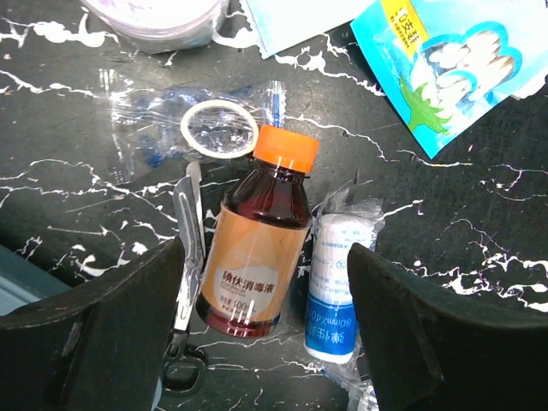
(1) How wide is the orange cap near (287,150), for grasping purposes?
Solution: Roughly 0.015 meters
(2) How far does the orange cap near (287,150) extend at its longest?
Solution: Roughly 0.027 meters
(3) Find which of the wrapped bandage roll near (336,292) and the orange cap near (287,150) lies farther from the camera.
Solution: The wrapped bandage roll
